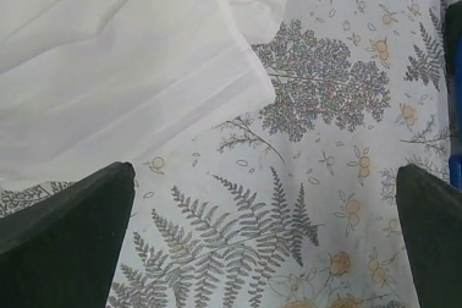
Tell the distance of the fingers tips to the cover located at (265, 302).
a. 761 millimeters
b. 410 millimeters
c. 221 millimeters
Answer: c
